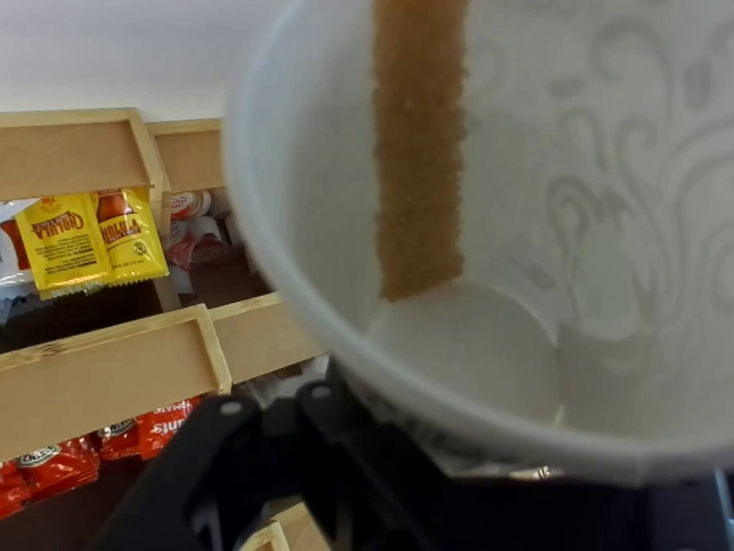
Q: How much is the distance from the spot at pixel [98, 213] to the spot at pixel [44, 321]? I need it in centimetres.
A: 10.7 cm.
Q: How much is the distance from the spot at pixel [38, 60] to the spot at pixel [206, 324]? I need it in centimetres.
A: 16.2 cm.
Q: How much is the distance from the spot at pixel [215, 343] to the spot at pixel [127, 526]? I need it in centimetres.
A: 25.6 cm.
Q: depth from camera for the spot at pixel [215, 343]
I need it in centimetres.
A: 32.6 cm.
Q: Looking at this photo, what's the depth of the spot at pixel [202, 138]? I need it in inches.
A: 15.2 in.
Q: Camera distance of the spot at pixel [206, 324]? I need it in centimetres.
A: 32.7 cm.
